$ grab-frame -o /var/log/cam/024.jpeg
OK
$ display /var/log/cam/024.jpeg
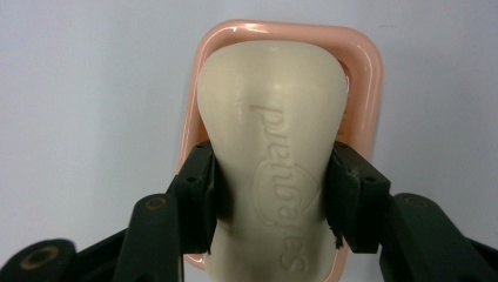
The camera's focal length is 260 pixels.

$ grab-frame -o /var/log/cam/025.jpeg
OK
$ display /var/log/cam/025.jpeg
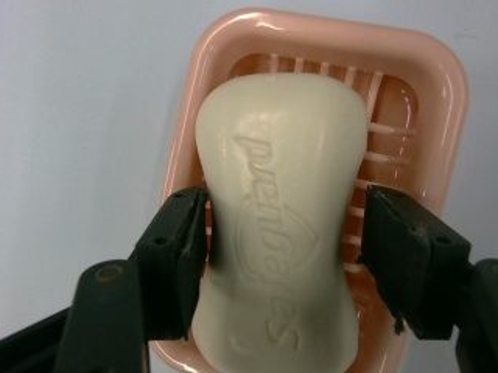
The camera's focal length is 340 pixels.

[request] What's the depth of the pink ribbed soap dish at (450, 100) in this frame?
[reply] around 9.5 cm
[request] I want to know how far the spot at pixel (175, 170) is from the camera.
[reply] around 11.6 cm
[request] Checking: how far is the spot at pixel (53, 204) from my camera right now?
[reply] around 16.2 cm
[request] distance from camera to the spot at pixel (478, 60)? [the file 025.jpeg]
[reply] around 12.4 cm
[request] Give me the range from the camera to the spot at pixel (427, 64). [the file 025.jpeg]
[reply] around 9.6 cm
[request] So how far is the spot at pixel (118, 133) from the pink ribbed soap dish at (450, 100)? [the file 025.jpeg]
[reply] around 13.1 cm
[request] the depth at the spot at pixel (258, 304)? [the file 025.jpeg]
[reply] around 8.2 cm
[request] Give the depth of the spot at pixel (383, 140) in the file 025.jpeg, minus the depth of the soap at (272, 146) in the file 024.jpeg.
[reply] 3.8 cm
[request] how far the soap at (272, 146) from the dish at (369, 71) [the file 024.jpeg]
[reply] around 6.1 cm
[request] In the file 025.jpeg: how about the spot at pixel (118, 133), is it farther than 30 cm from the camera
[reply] no
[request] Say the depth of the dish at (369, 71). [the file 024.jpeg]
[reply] around 10.6 cm
